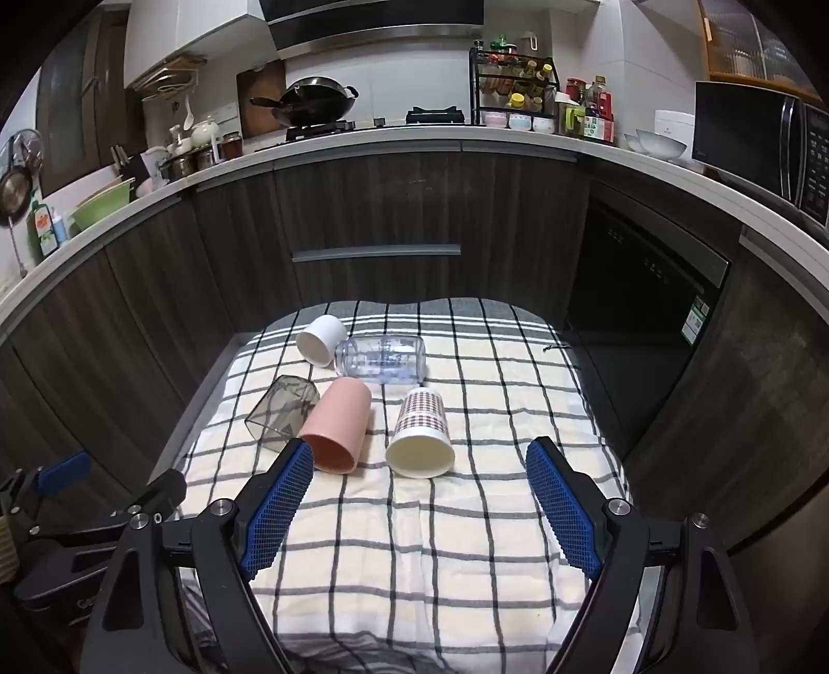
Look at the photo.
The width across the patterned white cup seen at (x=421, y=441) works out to 63 mm.
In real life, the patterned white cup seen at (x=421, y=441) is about 102 mm long.
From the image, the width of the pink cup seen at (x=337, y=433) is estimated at 70 mm.
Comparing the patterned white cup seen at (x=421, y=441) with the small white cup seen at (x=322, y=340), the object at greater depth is the small white cup.
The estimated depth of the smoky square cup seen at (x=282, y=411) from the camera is 381 mm.
